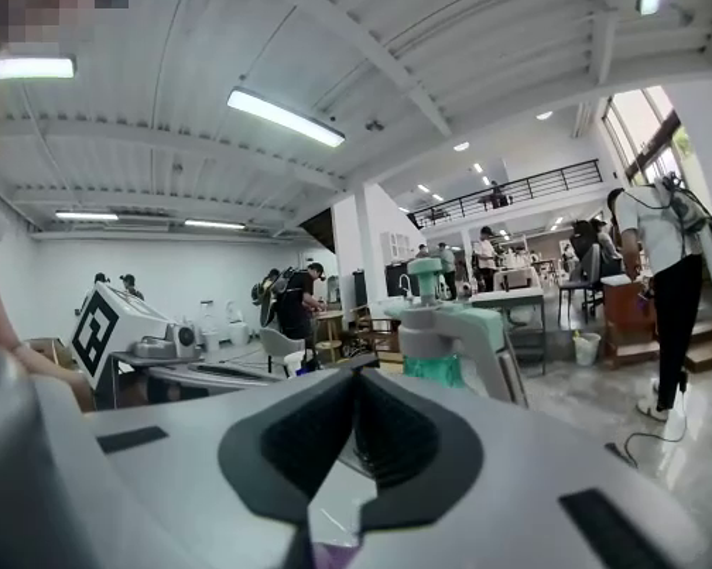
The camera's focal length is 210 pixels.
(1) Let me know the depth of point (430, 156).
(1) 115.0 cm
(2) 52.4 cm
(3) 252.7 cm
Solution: 3
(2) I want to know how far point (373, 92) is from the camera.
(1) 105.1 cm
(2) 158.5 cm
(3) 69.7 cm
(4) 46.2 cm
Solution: 2
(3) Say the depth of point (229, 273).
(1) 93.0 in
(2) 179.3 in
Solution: 2
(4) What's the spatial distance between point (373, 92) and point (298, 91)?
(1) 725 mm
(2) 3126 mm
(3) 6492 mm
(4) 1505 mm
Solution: 1
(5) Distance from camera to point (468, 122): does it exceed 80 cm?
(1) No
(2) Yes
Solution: 2
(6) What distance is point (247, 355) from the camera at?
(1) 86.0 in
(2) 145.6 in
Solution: 2
